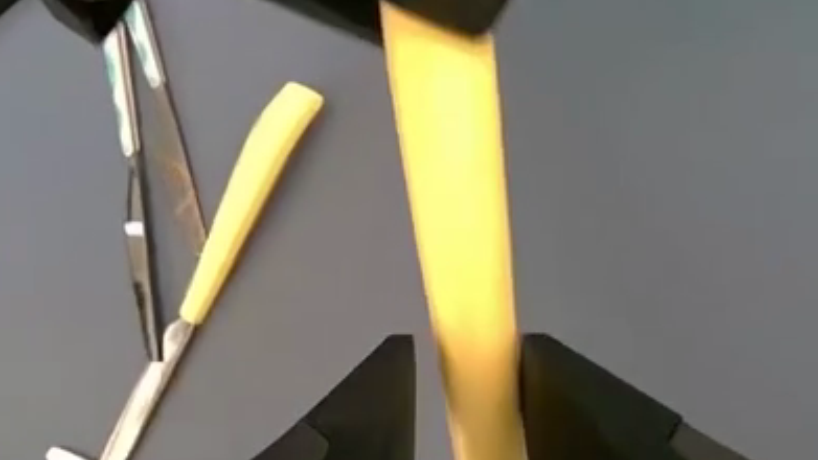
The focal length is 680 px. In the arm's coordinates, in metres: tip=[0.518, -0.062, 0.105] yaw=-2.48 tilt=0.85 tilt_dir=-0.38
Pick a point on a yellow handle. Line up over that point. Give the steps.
Yellow handle: pixel (446, 174)
Going straight down, the gripper lands at: (464, 360)
Error right in the image: about 0.005 m, after correcting for the viewing angle (in raw pixels, the point is left of the landing spot)
Error up in the image: about 0.025 m
Image right, in the arm's axes = (cos(yaw), sin(yaw)) = (cos(-2.48), sin(-2.48)) = (-0.789, -0.614)
Image up, in the arm's axes = (-sin(yaw), cos(yaw)) = (0.614, -0.789)
Move = error right * image right + error up * image up = 0.005 * (-0.789, -0.614) + 0.025 * (0.614, -0.789) = (0.011, -0.023) m
Goal = tip + move = (0.518, -0.062) + (0.011, -0.023) = (0.529, -0.085) m
Distance to move = sqrt(0.011^2 + (-0.023)^2) = 0.025 m
Lined up already (within 0.02 m)? 0.025 >= 0.02, so no
